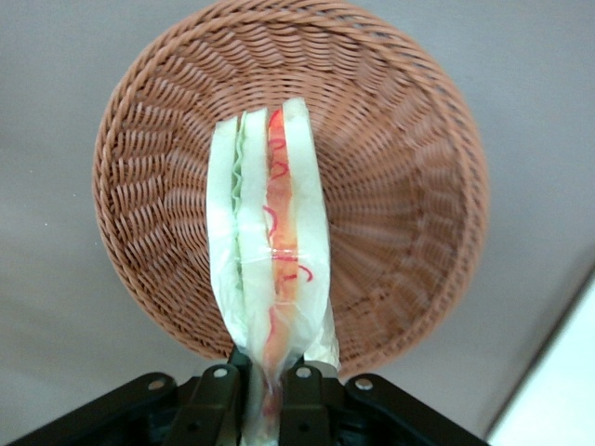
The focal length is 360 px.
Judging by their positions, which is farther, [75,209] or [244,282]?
[75,209]

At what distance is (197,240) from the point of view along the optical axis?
12.84 inches

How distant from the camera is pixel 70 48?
0.30 m

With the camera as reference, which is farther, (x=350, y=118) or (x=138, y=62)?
(x=350, y=118)

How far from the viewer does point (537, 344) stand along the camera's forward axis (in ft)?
1.09

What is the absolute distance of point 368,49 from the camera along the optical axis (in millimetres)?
225

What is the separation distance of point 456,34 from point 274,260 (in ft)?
0.77

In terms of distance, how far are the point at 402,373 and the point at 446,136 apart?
0.24 meters

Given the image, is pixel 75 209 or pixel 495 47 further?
pixel 75 209

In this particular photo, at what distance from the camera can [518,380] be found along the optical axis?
1.135ft

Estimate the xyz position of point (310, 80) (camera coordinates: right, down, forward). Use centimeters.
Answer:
(0.8, -11.1, 27.2)

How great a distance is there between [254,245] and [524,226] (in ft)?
0.85

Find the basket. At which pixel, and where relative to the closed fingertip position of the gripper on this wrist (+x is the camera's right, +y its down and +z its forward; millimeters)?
[390, 186], offset (85, -86, 125)

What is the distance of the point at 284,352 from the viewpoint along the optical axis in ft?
0.41

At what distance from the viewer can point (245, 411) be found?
120 millimetres

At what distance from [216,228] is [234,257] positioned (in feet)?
0.05

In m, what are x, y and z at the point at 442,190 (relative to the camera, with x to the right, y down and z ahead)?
(0.103, -0.028, 0.262)

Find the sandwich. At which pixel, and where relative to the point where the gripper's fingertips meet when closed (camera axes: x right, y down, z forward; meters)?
[271, 252], offset (0.001, -0.043, -0.024)

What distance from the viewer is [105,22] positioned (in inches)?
11.39
